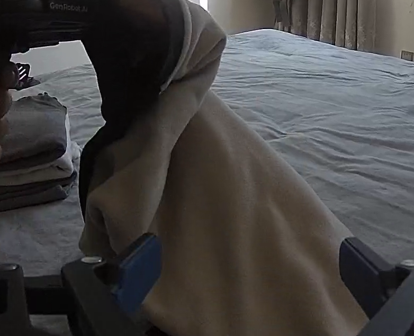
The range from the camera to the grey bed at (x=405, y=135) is 68.1 centimeters.
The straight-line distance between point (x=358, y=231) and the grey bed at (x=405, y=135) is 35.4 centimeters.
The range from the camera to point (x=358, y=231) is 42.6 centimeters.
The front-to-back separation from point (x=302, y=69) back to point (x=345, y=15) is 121.8 centimeters.
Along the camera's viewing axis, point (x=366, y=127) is 72.6 centimeters out.
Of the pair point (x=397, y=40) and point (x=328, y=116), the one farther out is point (x=397, y=40).
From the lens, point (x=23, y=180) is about 48.8 centimeters away.
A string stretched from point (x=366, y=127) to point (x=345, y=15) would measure 206.5 centimeters.
